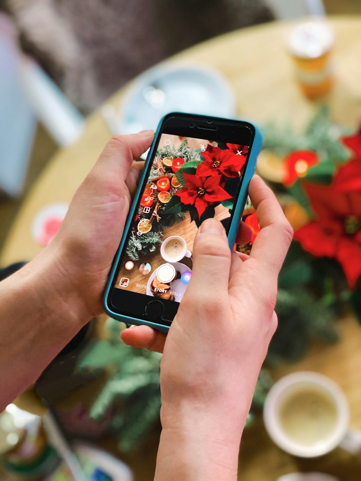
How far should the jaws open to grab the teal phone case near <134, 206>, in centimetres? 8 cm
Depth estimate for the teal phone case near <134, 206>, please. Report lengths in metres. 0.47 m
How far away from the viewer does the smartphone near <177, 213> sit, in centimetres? 46 cm
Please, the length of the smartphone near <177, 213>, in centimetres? 15 cm
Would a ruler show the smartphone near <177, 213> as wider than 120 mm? no
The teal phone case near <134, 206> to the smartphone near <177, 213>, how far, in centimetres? 3 cm
